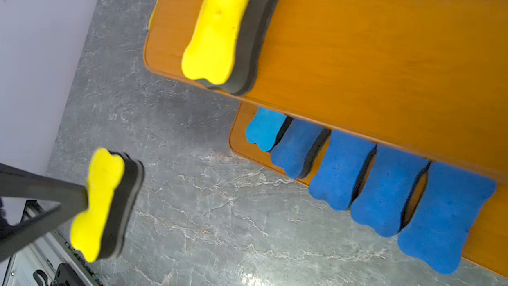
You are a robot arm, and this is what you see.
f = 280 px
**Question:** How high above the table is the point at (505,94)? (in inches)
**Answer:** Its height is 5.6 inches.

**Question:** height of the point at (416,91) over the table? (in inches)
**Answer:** Its height is 5.7 inches.

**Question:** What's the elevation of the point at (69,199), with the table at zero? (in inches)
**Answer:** Its height is 6.7 inches.

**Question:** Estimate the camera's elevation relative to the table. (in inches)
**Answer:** The camera is at 10.5 inches.

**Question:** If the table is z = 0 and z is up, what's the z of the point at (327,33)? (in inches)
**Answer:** It's 5.7 inches up.

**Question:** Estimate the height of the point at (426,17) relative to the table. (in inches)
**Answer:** Its height is 5.7 inches.

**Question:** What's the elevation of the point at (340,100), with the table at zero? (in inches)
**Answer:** It's 5.7 inches up.

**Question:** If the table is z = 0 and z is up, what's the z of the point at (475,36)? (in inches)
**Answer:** Its height is 5.6 inches.

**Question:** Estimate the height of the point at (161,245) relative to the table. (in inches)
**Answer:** Its height is 0.0 inches.

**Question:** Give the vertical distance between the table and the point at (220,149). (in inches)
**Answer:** It's 0.0 inches up.

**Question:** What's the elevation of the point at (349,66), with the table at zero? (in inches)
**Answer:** It's 5.7 inches up.

